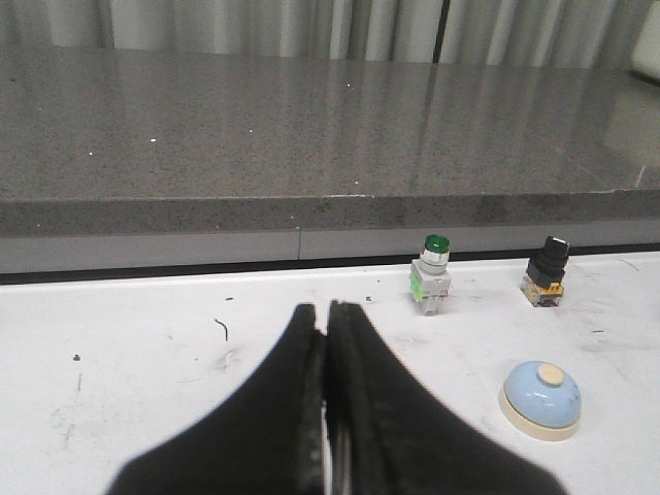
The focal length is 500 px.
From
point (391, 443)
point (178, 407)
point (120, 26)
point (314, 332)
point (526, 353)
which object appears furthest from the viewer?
point (120, 26)

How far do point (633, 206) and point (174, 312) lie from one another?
0.544 metres

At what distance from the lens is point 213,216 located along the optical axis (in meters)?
0.522

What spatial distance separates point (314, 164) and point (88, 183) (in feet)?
0.803

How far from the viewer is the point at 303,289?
549 mm

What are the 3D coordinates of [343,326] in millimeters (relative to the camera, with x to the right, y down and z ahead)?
(3, 21, 106)

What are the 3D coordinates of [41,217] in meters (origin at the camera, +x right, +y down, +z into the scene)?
(-0.276, -0.007, 0.488)

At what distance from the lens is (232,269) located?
57.1cm

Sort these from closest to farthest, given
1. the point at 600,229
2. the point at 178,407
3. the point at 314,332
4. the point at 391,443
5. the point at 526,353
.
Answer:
1. the point at 391,443
2. the point at 314,332
3. the point at 178,407
4. the point at 526,353
5. the point at 600,229

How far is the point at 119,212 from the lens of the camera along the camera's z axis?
19.71 inches

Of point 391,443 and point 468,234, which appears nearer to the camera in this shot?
point 391,443

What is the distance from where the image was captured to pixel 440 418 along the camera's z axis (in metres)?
0.073

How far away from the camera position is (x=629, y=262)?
0.646m

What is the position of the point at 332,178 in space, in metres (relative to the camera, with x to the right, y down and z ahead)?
(0.002, -0.052, 0.575)

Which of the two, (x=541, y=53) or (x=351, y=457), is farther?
(x=541, y=53)

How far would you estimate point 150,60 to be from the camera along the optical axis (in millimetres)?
973

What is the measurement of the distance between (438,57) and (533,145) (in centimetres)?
54.6

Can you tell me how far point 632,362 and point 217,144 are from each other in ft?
1.672

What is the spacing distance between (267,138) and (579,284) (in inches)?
16.62

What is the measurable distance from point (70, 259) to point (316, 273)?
0.844 feet

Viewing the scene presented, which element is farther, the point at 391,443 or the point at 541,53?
the point at 541,53

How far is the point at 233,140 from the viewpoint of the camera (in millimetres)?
650

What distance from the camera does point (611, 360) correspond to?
1.597ft
